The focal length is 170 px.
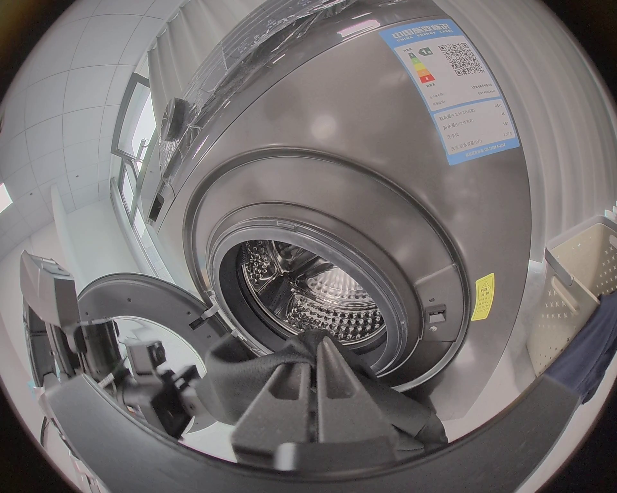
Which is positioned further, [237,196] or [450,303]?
[237,196]

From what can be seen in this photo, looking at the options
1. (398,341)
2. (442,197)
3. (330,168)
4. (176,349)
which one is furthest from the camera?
(176,349)

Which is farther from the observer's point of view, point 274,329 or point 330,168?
point 274,329

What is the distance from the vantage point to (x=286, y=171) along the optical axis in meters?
0.14

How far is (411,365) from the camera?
178 mm

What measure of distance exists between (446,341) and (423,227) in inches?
5.67

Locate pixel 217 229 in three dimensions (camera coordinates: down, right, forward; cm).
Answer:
(-2.4, -12.8, 21.6)

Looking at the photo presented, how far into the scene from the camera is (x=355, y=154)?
0.349 feet

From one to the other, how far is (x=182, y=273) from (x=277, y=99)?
0.40 metres

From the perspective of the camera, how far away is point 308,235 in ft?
0.51

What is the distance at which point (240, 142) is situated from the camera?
5.24 inches

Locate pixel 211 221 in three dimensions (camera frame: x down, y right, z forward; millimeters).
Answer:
(-34, -136, 214)

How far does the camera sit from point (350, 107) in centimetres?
9.2

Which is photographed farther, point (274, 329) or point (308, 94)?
point (274, 329)

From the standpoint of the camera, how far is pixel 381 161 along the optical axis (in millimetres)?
102

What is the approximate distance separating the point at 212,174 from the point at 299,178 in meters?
0.11

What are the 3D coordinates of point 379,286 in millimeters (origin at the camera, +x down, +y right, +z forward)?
(38, 66, 146)

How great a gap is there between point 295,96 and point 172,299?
0.38 metres

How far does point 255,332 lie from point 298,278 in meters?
0.28

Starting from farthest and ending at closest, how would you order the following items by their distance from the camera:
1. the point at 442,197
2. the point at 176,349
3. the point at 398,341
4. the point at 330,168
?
1. the point at 176,349
2. the point at 398,341
3. the point at 330,168
4. the point at 442,197

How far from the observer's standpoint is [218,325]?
0.32 m

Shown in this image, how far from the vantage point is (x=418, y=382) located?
0.594 feet

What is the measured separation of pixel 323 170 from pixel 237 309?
314 mm
